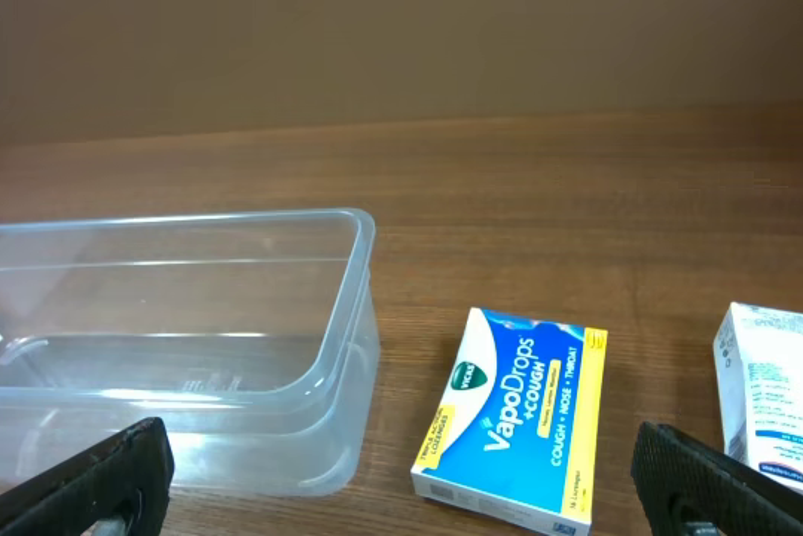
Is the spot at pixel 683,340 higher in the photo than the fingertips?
Yes.
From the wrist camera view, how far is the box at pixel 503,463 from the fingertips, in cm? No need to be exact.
Estimated at 15 centimeters.
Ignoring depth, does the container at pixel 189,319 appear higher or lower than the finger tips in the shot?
In the shot, the container at pixel 189,319 appears higher than the finger tips.
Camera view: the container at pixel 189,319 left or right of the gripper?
Looks like left.
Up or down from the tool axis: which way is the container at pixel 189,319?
It's down.
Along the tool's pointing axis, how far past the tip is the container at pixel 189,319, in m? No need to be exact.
Still 0.22 meters.
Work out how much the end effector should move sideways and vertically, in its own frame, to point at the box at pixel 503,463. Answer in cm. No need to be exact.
Move the gripper 4 centimeters to the right and 10 centimeters down.
